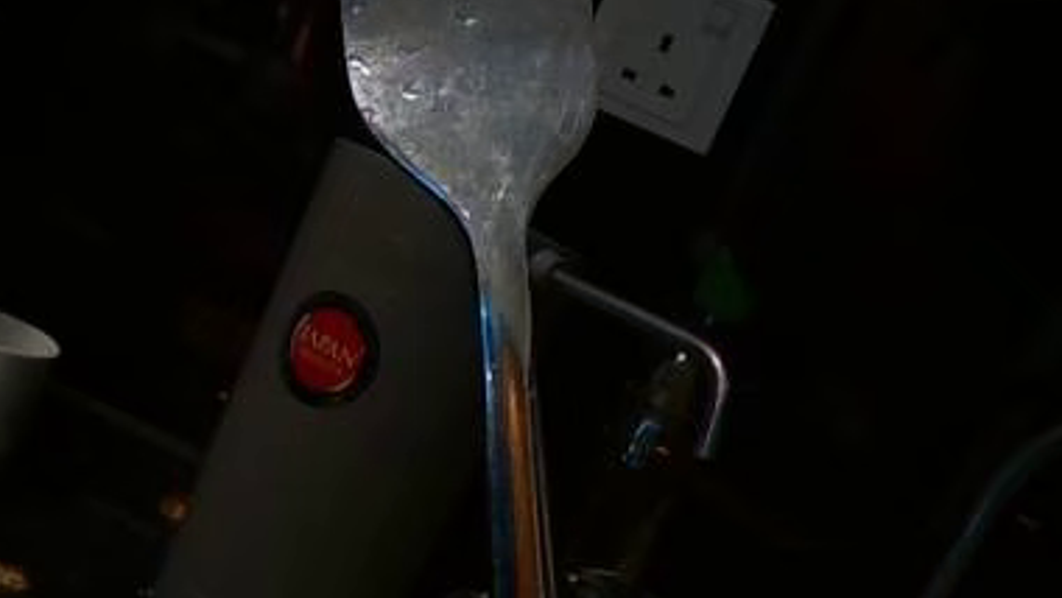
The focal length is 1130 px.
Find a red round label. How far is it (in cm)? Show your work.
Pixel: (325, 356)
Edge pixels: (329, 305), (329, 398)
Apparent size = 398 - 305 = 93 px
True size: about 3.9 cm
Distance = focal length * true size / apparent size = 1130 * 3.9 / 93 = 47.4 cm
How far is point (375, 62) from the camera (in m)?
0.128
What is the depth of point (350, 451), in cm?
48.3
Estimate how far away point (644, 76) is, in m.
0.583
